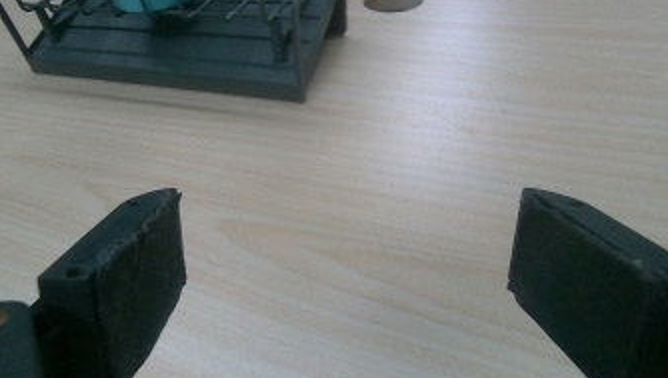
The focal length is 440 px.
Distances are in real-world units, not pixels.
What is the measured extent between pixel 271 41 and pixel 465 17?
161 mm

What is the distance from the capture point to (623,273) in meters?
0.071

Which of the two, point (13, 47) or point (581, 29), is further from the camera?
point (13, 47)

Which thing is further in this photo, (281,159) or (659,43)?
(659,43)

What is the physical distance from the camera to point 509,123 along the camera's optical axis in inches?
9.38

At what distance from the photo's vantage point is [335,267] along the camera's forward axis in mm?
179

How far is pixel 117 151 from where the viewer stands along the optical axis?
0.803 feet

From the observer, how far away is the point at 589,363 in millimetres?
80

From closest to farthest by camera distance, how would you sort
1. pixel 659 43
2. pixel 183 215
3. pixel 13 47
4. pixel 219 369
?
pixel 219 369 → pixel 183 215 → pixel 659 43 → pixel 13 47

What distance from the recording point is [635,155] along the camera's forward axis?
0.704 ft

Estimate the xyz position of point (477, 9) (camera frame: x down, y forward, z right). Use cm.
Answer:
(-14.0, 34.2, 11.1)

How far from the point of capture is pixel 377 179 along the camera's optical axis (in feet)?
0.701

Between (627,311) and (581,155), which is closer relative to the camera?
(627,311)

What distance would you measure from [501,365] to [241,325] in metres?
0.092

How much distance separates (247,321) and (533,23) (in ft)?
0.947

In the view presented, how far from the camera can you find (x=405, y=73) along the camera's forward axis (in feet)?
0.925

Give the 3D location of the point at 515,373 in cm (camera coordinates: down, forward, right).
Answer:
(6.0, 14.7, 5.9)

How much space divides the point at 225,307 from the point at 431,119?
0.492 feet

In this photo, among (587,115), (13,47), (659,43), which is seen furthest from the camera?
(13,47)

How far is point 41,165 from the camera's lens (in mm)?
240

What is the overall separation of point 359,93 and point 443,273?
135mm

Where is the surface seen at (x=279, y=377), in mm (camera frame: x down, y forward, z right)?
(64, 148, -19)

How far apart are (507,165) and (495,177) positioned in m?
0.011
